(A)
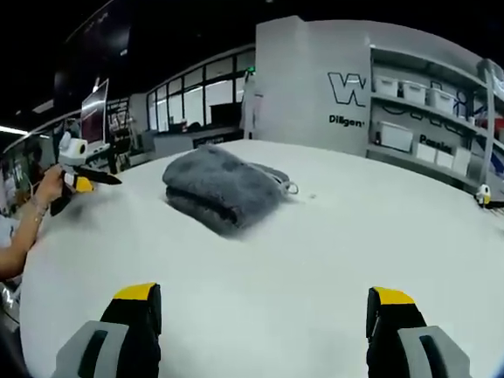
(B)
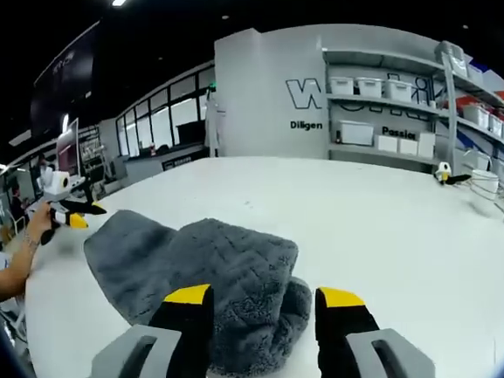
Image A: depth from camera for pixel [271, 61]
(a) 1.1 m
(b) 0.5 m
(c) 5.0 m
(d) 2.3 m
d
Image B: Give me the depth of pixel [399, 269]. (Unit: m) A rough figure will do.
0.2 m
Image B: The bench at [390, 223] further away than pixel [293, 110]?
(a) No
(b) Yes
a
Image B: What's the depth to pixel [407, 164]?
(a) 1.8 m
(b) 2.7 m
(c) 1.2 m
a
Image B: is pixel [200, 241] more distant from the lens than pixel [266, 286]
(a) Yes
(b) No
a
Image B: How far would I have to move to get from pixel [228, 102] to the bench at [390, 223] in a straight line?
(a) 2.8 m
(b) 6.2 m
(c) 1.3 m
a
